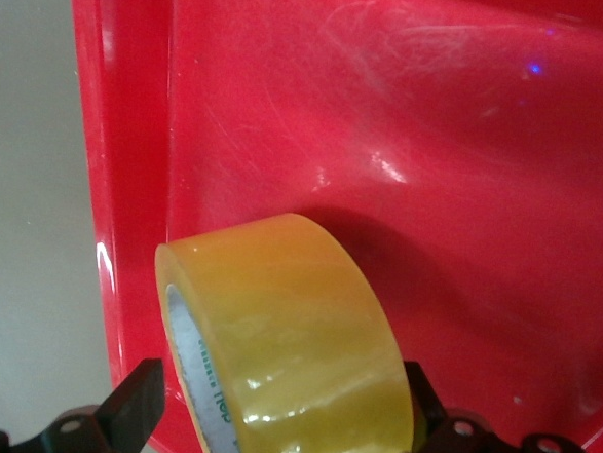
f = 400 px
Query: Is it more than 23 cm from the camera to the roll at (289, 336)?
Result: no
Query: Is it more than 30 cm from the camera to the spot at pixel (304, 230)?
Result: no
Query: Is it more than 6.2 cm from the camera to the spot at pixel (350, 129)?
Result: yes
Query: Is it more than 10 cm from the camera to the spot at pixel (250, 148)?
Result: yes
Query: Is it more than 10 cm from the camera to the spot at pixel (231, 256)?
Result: yes
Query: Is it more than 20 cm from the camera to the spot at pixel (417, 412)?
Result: no
